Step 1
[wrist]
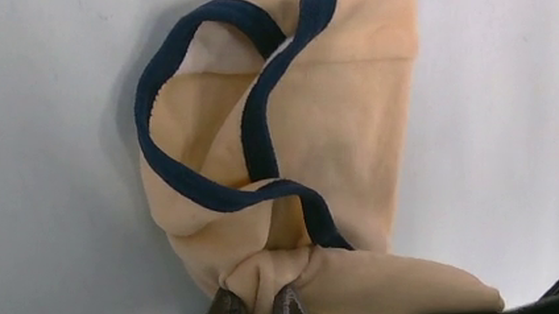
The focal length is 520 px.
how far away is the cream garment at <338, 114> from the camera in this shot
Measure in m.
0.154 metres
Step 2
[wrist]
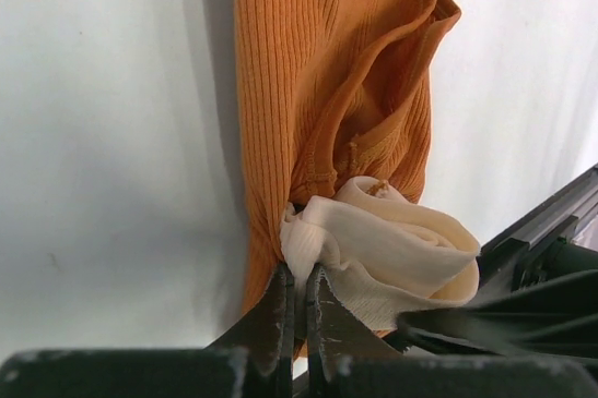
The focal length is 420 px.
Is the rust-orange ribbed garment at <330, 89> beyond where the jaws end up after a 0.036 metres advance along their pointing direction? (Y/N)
Y
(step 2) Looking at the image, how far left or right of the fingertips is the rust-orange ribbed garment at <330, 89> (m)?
0.011 metres to the right
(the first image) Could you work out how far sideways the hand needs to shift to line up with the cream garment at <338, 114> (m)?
0.026 metres to the right
